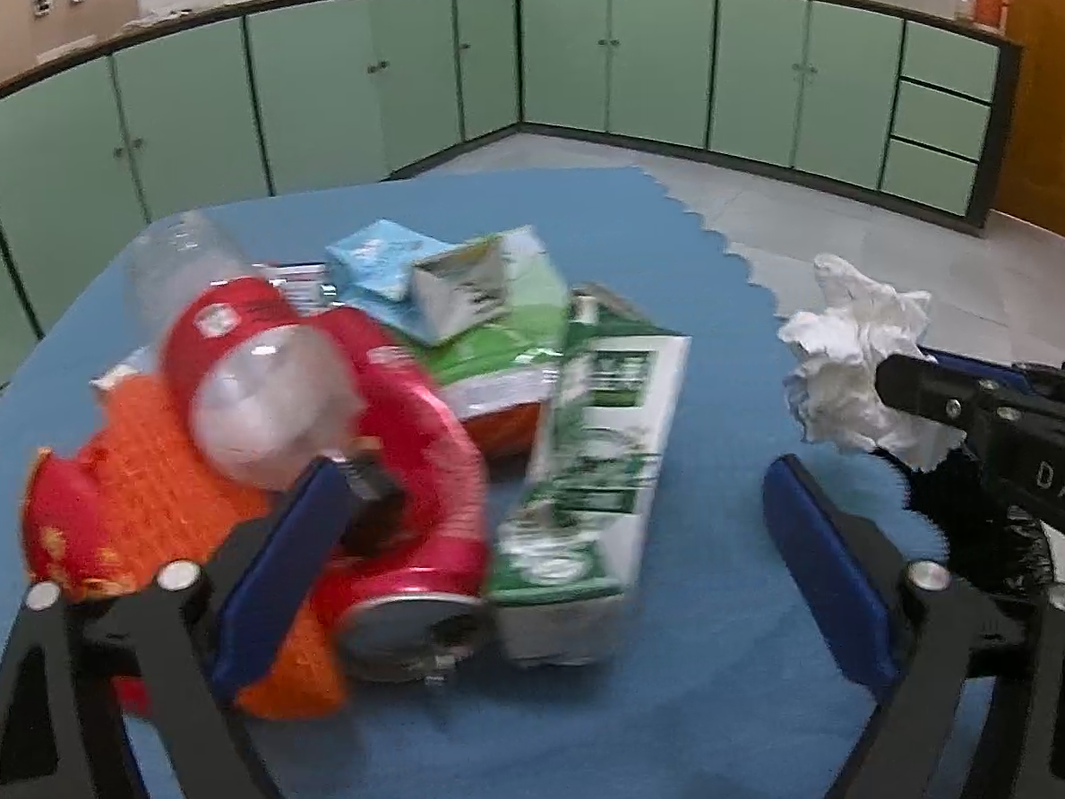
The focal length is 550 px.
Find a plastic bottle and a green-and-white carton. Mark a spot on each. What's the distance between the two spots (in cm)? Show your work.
Plastic bottle: at (261, 390), depth ≈ 14.7 cm
Green-and-white carton: at (570, 548), depth ≈ 14.8 cm
Difference in the image plane ≈ 10.2 cm
Depth difference = 14.8 − 14.7 = 0.1 cm
Distance = √(difference in the image plane² + depth difference²) = √(10.2² + 0.1²) = 10.2 cm
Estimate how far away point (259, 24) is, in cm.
129.7
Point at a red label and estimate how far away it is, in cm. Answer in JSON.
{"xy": [236, 309], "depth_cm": 15.9}
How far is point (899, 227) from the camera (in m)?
1.69
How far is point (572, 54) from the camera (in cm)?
225.5
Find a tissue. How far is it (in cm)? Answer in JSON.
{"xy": [868, 322], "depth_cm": 18.0}
